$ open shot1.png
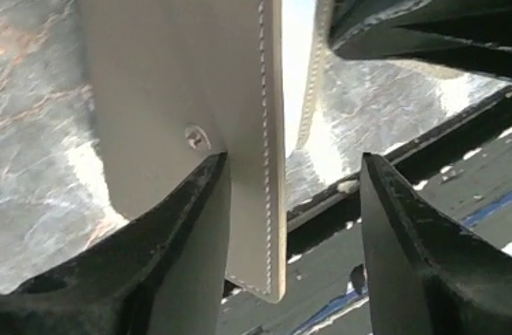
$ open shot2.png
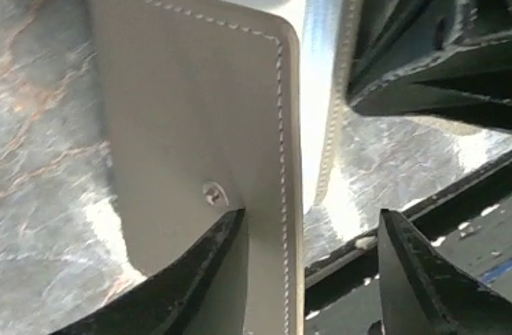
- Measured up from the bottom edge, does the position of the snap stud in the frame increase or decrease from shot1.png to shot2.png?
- Decrease.
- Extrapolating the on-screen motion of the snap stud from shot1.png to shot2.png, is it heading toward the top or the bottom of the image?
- The bottom.
